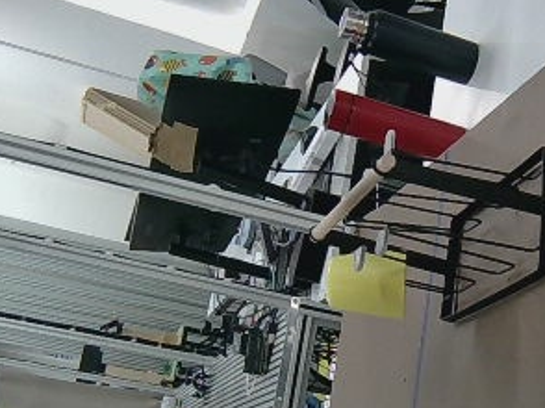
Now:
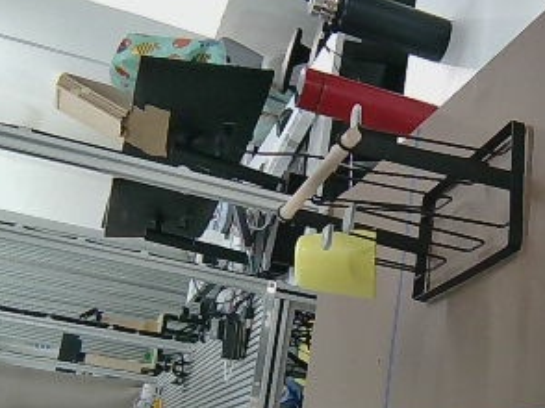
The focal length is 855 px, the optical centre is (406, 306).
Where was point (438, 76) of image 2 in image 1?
[466, 99]
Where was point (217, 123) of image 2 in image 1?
[244, 140]
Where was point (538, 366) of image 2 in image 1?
out of view
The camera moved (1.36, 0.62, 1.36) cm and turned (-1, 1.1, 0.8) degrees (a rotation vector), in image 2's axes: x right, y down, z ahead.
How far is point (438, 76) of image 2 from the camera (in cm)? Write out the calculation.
Same point in image 1: (466, 99)
Lens distortion: small
With the camera's turn undone = (466, 99) rotated by (1, -1.1, -0.8) degrees = (447, 83)
Shift in x = 447 - 438 = 9 px, too small to triangulate
Estimated depth ≈ 140.4 cm
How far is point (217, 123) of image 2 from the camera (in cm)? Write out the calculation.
Same point in image 1: (244, 140)
Lens distortion: small
With the camera's turn undone = (244, 140) rotated by (1, -1.1, -0.8) degrees = (224, 126)
Shift in x = 224 - 217 = 7 px, too small to triangulate
Estimated depth ≈ 217.0 cm
